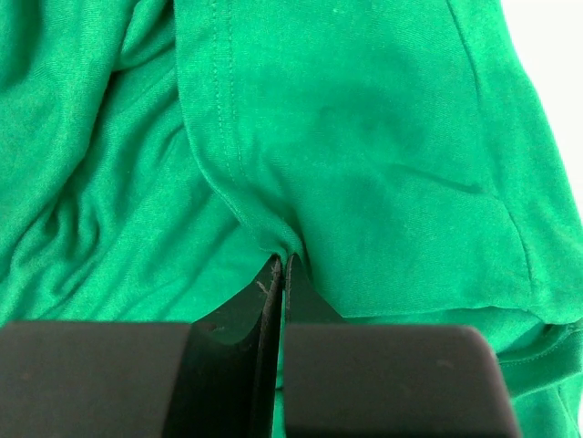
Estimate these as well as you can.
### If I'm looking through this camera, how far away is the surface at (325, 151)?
15.3 cm

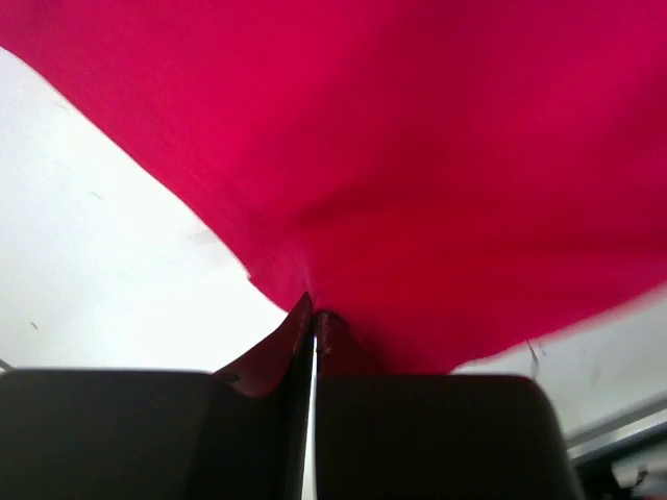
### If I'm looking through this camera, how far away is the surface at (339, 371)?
7.9 cm

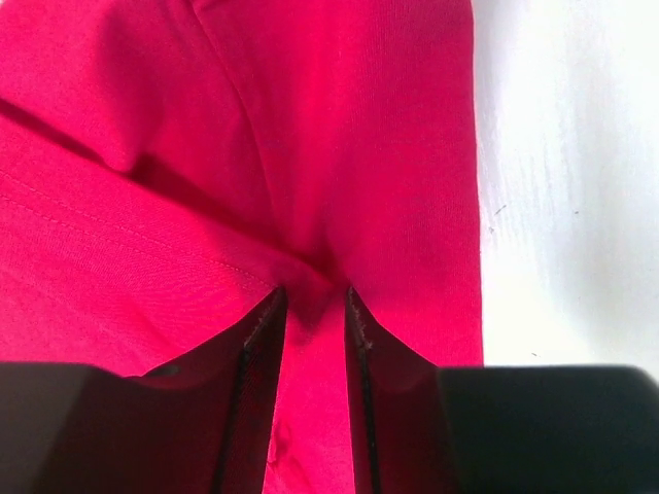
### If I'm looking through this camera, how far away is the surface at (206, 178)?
13.3 cm

